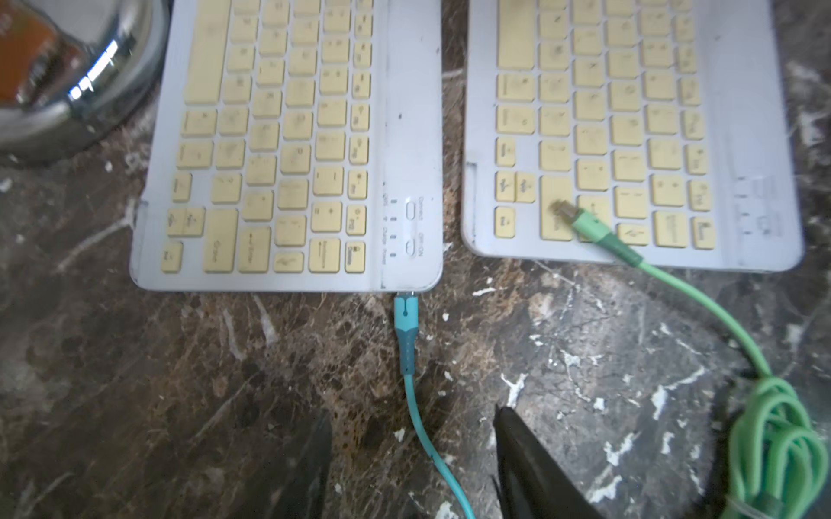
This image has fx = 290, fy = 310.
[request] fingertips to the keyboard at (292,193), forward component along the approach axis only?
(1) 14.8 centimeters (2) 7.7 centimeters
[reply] (2) 7.7 centimeters
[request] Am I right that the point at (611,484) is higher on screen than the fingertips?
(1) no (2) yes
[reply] (1) no
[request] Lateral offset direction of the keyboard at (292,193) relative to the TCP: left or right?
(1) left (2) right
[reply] (1) left
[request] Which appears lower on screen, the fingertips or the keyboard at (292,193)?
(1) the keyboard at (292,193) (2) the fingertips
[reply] (2) the fingertips
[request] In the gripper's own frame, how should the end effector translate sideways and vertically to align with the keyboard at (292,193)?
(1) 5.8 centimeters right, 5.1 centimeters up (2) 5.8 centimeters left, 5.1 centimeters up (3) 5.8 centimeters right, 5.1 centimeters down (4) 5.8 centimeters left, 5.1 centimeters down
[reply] (2) 5.8 centimeters left, 5.1 centimeters up
